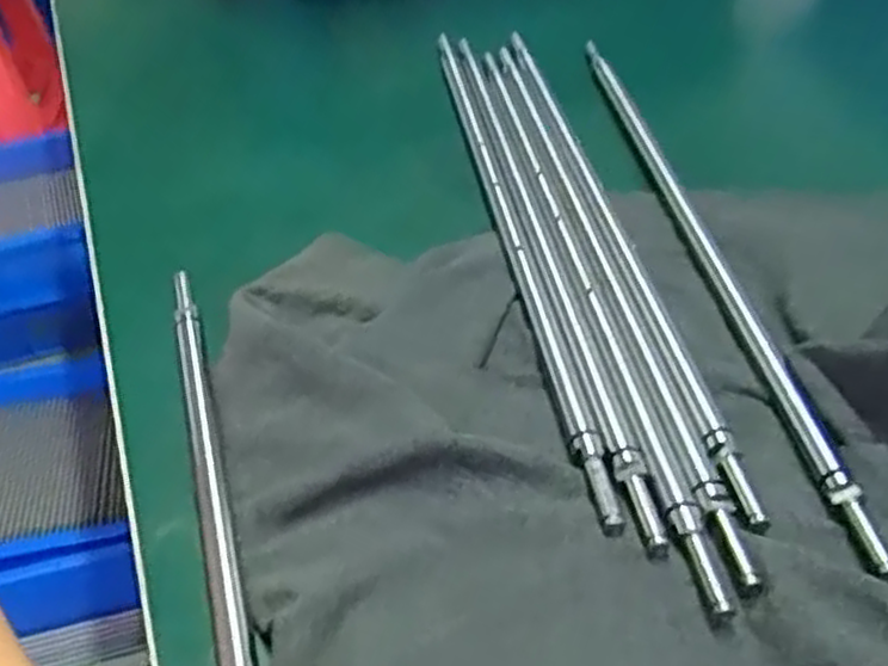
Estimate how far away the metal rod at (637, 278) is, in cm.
30.1
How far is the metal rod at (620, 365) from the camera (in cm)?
29.1
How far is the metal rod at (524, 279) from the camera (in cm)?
31.1
